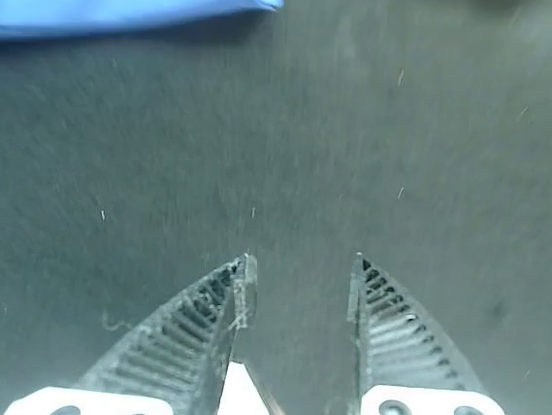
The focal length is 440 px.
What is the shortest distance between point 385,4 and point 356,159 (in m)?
0.084

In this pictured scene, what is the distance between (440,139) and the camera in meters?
0.252

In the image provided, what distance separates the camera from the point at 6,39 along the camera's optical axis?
0.223m

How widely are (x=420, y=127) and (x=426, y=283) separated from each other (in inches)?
3.60

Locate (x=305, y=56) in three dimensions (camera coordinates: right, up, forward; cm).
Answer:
(1.6, 8.1, 23.6)

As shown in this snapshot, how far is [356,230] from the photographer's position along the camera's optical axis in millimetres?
255

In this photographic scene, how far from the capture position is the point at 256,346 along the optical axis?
0.260 m

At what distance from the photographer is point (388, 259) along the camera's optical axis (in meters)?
0.260

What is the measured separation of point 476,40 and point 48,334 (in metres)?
0.289

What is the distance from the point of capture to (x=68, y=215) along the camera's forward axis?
0.783 ft

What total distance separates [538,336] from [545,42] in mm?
176

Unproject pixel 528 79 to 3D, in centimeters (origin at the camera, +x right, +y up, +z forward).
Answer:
(14.3, 7.3, 25.2)

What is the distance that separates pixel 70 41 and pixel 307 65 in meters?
0.124

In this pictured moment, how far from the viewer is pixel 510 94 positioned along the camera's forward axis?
0.252 metres

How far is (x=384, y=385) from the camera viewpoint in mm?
82

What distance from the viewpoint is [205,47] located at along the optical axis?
23.2cm

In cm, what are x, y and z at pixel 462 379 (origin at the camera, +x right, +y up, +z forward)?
(3.6, -3.3, 8.6)

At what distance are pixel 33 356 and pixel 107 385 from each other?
20.5 cm
